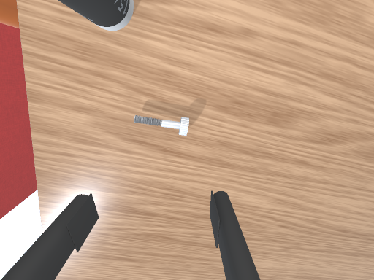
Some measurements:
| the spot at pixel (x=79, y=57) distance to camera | 0.180 metres |
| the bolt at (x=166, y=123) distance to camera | 0.198 metres |
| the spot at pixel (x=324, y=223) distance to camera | 0.311 metres |
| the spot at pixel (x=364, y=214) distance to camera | 0.308 metres |
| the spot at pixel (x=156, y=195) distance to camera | 0.262 metres |
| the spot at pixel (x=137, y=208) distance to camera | 0.270 metres |
